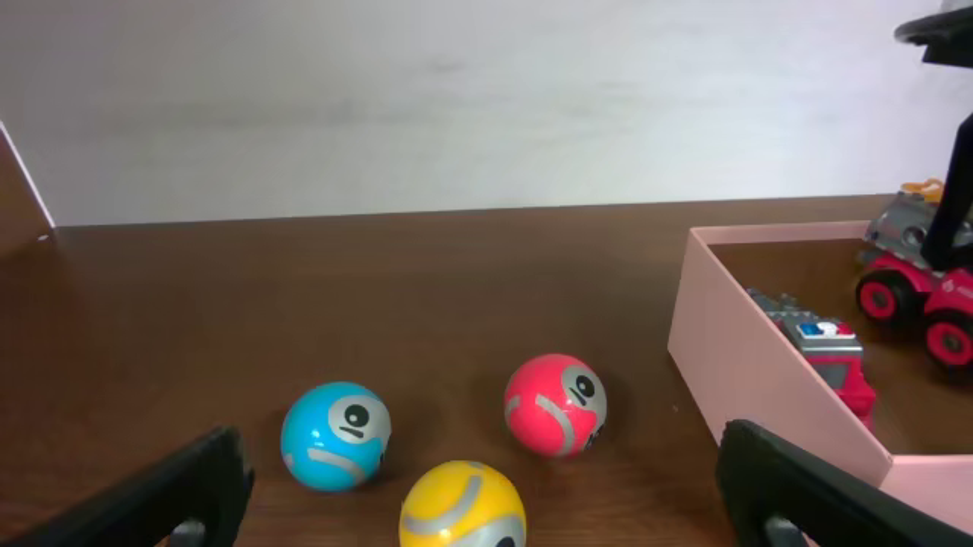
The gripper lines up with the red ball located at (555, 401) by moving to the right.
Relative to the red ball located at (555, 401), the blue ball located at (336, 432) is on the left in the image.
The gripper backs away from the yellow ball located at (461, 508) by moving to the right.
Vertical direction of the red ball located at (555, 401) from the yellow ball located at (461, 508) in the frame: up
